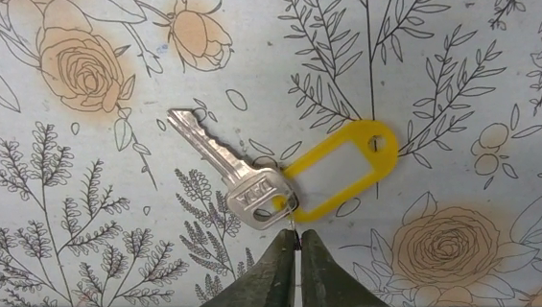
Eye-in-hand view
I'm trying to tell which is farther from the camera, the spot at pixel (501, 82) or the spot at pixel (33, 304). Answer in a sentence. The spot at pixel (33, 304), it's more distant.
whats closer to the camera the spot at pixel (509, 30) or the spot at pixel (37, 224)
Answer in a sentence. The spot at pixel (509, 30) is closer to the camera.
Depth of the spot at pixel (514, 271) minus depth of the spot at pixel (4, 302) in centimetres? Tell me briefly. Something like -3.1 cm.
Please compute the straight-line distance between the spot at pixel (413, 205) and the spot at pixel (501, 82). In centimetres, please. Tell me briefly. approx 5.0 cm
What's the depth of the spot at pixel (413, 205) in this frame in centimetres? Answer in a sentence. That's 14.6 cm.
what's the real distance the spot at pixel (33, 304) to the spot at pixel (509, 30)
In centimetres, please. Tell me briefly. Roughly 21.4 cm.
